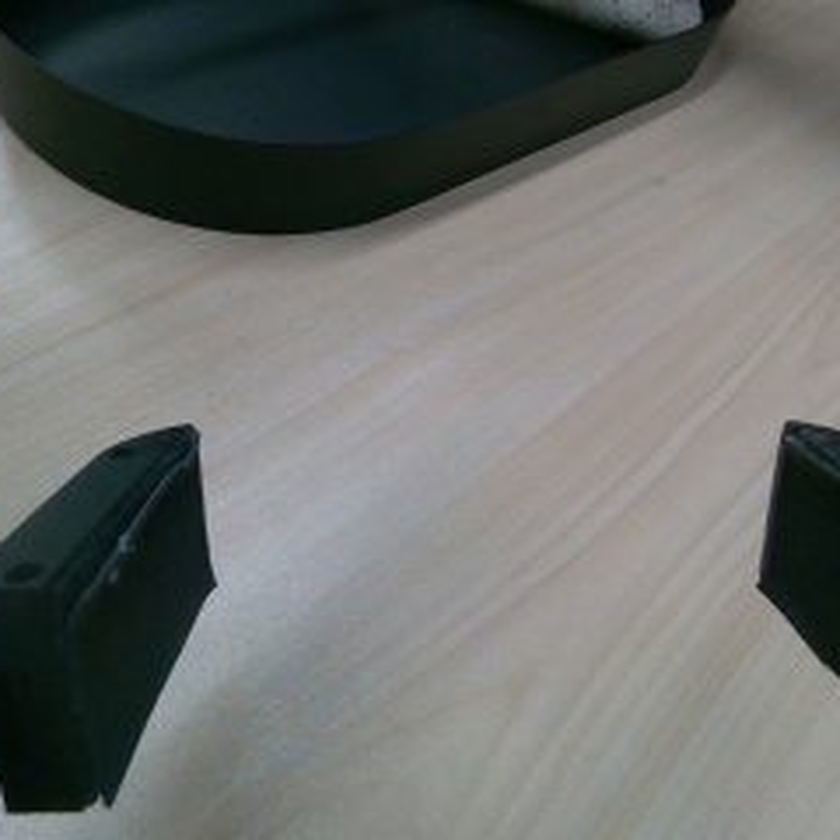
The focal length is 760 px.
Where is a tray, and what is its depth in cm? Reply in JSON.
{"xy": [250, 113], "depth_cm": 22.7}
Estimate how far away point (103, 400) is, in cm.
16.4
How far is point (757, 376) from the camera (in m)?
0.216
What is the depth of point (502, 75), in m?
0.271
